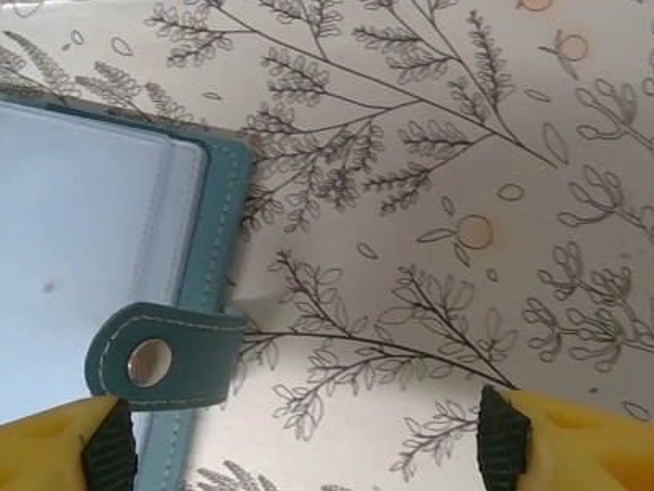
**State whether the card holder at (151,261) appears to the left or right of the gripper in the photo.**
Left

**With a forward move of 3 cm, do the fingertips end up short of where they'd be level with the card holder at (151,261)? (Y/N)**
Y

